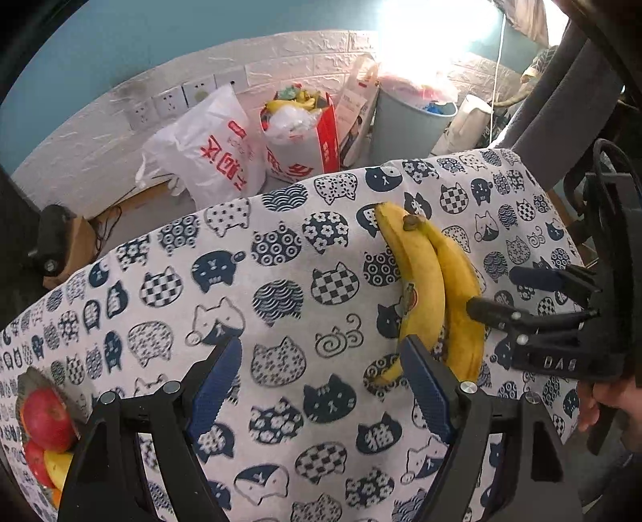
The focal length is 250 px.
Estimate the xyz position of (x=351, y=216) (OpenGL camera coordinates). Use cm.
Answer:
(3.0, 5.0, -22.2)

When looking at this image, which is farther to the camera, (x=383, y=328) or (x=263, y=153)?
(x=263, y=153)

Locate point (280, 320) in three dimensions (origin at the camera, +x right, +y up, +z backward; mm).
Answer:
(-31, -39, -191)

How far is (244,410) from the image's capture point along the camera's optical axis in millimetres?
157

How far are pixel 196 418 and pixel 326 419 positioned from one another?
12.8cm

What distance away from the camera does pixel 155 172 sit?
474 millimetres

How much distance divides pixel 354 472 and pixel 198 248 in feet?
0.752

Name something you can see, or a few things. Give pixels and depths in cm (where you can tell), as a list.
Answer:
- fruit bowl (40, 425)
- white plastic bag (208, 156): 48.7 cm
- cat-print tablecloth (281, 281): 19.9 cm
- pale blue bin (409, 124): 54.6 cm

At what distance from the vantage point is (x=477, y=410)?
0.058 m

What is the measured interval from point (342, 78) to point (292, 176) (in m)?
0.363

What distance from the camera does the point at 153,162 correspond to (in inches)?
17.80

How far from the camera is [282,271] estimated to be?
0.662 ft

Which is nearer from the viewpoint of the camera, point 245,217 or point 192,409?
point 192,409

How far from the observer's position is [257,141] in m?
0.587

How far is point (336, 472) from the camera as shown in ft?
0.477

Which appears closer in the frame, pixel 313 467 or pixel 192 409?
pixel 192 409

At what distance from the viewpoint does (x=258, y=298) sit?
0.192 m

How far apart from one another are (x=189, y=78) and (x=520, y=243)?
2.484 feet
